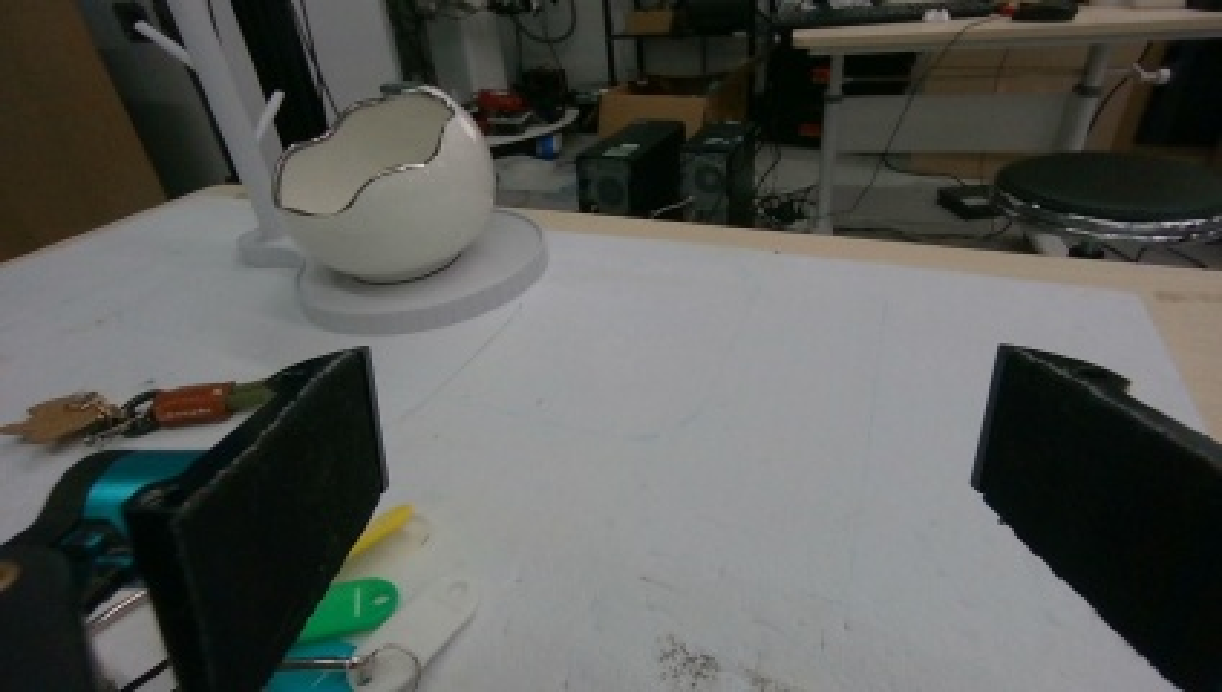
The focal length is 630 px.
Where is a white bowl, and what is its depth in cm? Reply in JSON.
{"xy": [384, 188], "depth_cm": 33.5}
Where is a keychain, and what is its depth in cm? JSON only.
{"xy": [70, 416], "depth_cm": 31.0}
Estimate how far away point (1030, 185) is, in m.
0.972
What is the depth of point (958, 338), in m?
0.314
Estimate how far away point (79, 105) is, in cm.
142.0
